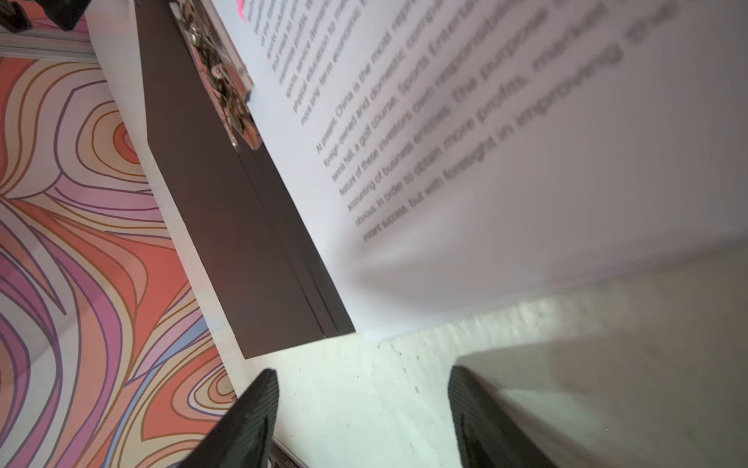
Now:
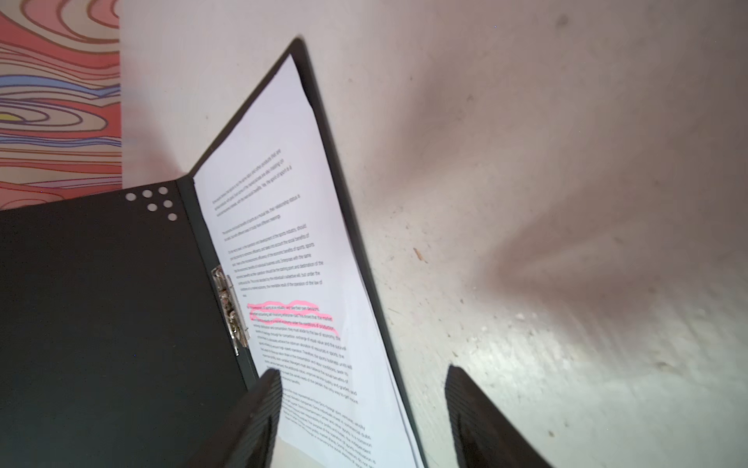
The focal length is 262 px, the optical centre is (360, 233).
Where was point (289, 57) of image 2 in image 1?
out of view
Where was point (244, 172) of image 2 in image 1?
out of view
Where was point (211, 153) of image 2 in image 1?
out of view
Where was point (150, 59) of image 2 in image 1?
out of view
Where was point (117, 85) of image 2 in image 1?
out of view
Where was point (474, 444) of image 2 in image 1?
on the gripper
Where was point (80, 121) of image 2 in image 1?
out of view
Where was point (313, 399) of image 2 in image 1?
[335, 172]
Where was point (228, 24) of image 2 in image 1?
out of view
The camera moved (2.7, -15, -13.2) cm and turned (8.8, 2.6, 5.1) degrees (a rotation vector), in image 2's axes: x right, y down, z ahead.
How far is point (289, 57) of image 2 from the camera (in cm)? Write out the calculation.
Match in image 1: out of view, so can't triangulate
Estimated depth ≈ 15.5 cm
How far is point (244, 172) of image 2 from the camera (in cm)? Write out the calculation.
Match in image 1: out of view, so can't triangulate
Estimated depth ≈ 22.1 cm
